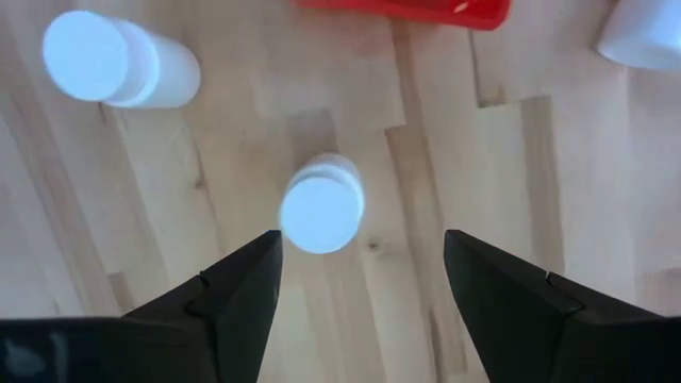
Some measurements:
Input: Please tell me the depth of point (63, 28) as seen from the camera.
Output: Approximately 139 mm
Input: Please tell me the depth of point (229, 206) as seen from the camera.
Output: Approximately 227 mm
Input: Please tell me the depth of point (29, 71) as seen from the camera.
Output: Approximately 212 mm
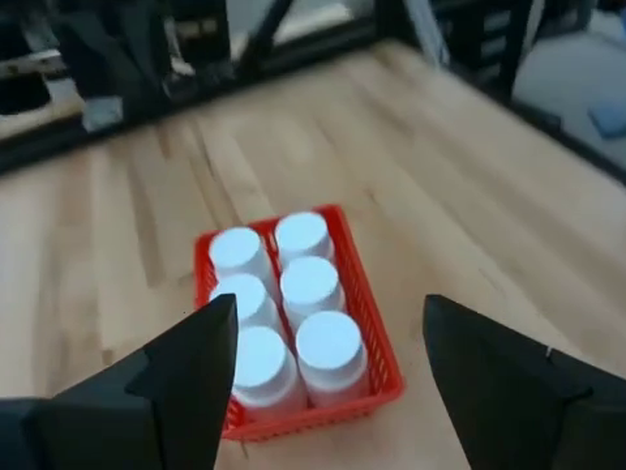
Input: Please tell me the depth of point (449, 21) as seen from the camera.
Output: Approximately 638 mm
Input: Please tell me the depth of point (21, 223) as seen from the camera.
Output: Approximately 447 mm
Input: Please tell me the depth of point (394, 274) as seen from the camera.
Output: Approximately 341 mm
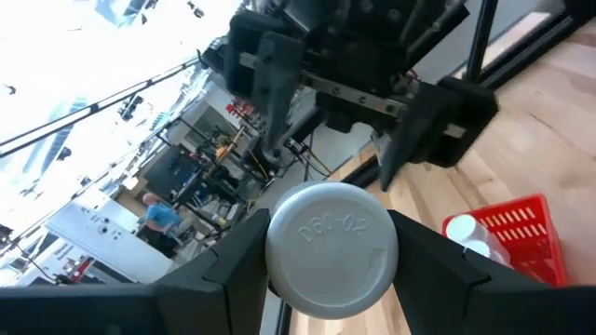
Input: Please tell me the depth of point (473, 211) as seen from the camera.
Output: Approximately 363 mm
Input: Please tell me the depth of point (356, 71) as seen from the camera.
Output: Approximately 212 mm
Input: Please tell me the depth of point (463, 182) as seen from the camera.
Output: Approximately 485 mm
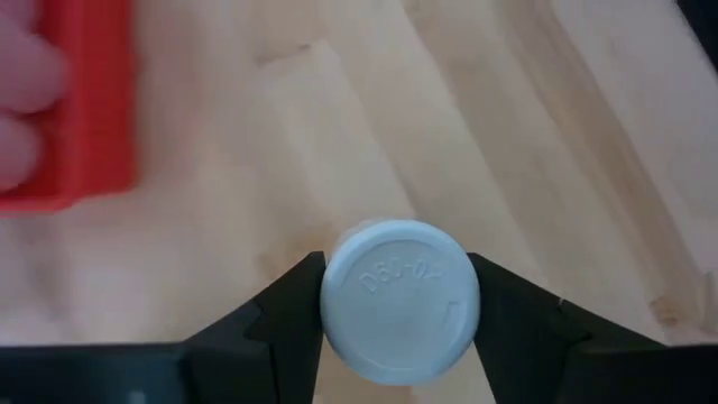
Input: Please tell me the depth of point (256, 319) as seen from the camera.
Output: Approximately 65 mm
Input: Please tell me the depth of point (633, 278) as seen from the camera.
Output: Approximately 196 mm
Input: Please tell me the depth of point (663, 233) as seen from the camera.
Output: Approximately 198 mm
